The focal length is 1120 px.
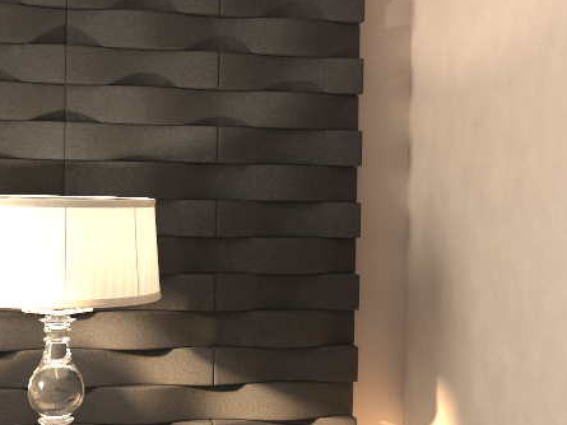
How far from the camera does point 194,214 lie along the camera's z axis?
3009 millimetres

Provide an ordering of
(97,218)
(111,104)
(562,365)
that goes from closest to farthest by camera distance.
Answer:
(562,365)
(97,218)
(111,104)

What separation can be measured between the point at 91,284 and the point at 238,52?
36.8 inches

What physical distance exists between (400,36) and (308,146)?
1.41 feet

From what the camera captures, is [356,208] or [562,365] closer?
[562,365]

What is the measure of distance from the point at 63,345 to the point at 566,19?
51.5 inches

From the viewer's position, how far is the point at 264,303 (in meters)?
3.07

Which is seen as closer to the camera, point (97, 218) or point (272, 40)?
point (97, 218)

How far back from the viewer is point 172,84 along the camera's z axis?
3.00 metres

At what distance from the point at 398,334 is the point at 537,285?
3.21ft

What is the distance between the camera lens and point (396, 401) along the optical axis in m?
3.22

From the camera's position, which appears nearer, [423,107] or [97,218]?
[97,218]

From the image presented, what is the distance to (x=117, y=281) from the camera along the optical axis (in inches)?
94.8

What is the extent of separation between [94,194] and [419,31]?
1.00m

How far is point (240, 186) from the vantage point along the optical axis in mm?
3052

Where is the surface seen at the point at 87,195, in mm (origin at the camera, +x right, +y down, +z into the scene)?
(-516, -46, 2976)

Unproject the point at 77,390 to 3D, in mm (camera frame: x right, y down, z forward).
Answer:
(-463, 399, 2543)

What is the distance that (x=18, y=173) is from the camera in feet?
9.59

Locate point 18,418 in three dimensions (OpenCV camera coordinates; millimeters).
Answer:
(-686, 533, 2944)

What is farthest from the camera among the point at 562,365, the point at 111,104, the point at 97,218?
the point at 111,104

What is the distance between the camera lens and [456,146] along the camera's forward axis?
110 inches

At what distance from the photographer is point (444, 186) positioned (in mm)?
2877

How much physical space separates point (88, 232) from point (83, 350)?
0.68 meters
